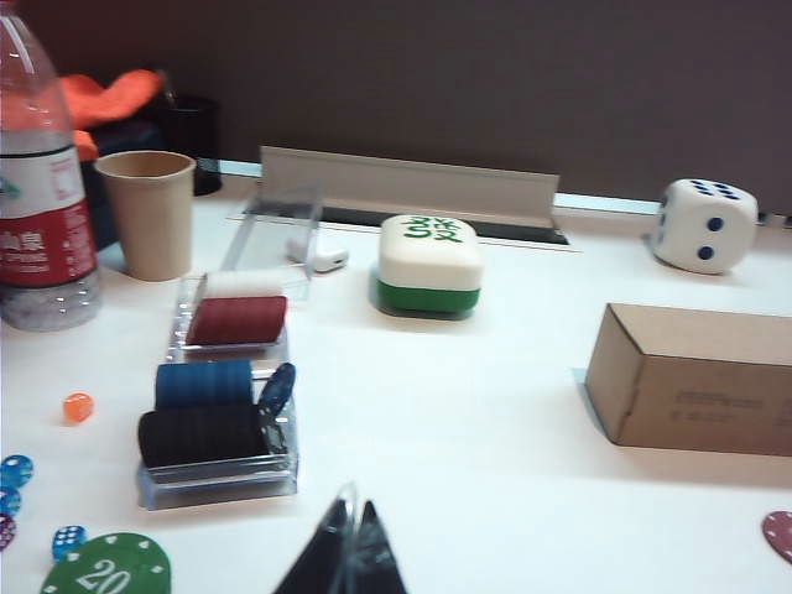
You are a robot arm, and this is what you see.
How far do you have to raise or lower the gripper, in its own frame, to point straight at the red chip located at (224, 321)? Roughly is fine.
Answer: 118mm down
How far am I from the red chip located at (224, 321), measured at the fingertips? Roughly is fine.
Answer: 307mm
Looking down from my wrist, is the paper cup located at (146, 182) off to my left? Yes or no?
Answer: Yes
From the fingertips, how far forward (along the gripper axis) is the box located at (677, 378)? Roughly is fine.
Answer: 203mm
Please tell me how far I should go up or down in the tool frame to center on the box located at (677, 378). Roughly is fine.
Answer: 122mm down
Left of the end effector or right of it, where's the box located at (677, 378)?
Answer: Right
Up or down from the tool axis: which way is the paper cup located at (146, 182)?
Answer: Down
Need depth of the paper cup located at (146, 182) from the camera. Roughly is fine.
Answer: 432mm
